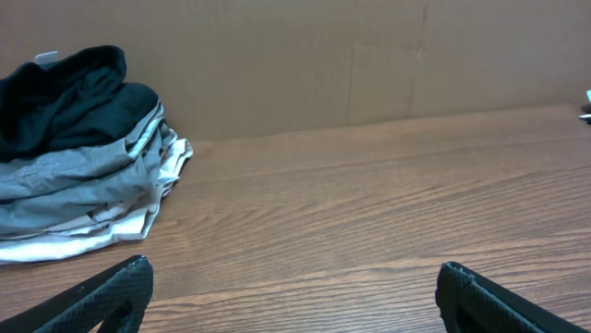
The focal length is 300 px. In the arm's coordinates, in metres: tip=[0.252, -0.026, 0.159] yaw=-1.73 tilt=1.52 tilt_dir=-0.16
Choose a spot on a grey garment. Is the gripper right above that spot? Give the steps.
Grey garment: pixel (33, 177)
Spot straight below the gripper: below the picture
Offset right in the picture ≈ -0.287 m
Offset up in the picture ≈ 0.207 m
Picture right, in the arm's axes = (cos(yaw), sin(yaw)) = (cos(-1.73), sin(-1.73)) = (-0.159, -0.987)
Picture up, in the arm's axes = (-sin(yaw), cos(yaw)) = (0.987, -0.159)
Move = offset right · picture right + offset up · picture up = -0.287 · (-0.159, -0.987) + 0.207 · (0.987, -0.159) = (0.250, 0.250) m
Goal = tip + move = (0.252, -0.026) + (0.250, 0.250) = (0.502, 0.224) m
Distance to move = √(0.250² + 0.250²) = 0.354 m
Lined up (within 0.02 m)? 0.354 ≥ 0.02, so no
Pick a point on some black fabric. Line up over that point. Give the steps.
Black fabric: pixel (70, 106)
Spot straight below the gripper: below the picture
Offset right in the picture ≈ -0.291 m
Offset up in the picture ≈ 0.302 m
Picture right, in the arm's axes = (cos(yaw), sin(yaw)) = (cos(-1.73), sin(-1.73)) = (-0.159, -0.987)
Picture up, in the arm's axes = (-sin(yaw), cos(yaw)) = (0.987, -0.159)
Move = offset right · picture right + offset up · picture up = -0.291 · (-0.159, -0.987) + 0.302 · (0.987, -0.159) = (0.344, 0.239) m
Goal = tip + move = (0.252, -0.026) + (0.344, 0.239) = (0.596, 0.213) m
Distance to move = √(0.344² + 0.239²) = 0.419 m
Already lined up (within 0.02 m)? 0.419 ≥ 0.02, so no
